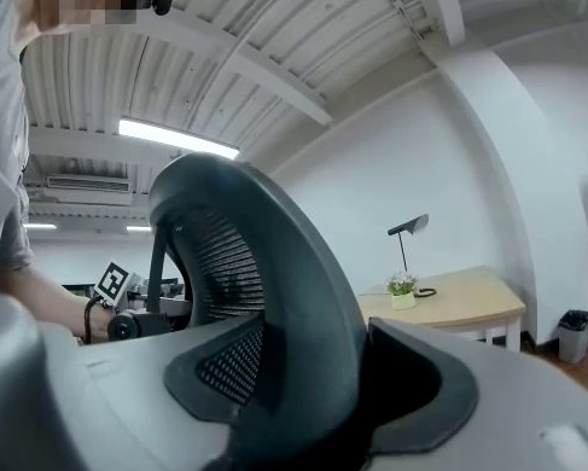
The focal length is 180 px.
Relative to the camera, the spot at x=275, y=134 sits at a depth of 239 cm.
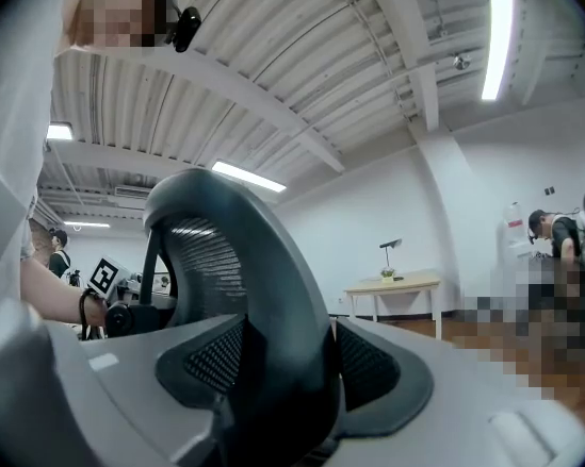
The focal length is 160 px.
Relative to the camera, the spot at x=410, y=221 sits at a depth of 205 cm.
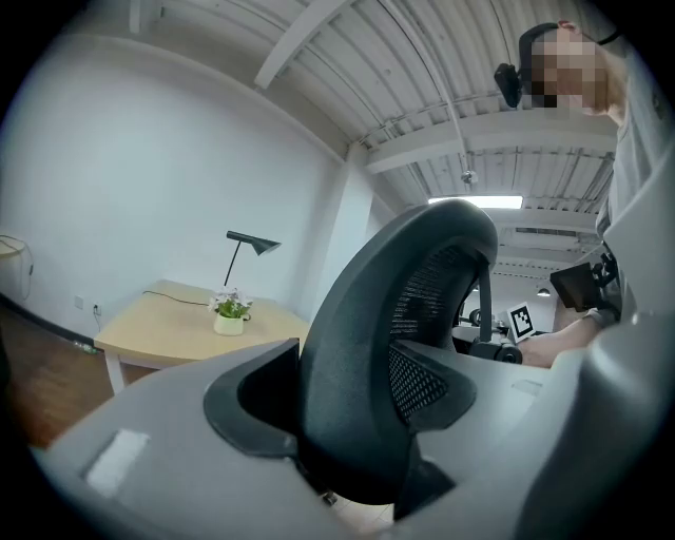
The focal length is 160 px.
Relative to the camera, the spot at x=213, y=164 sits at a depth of 96 cm.
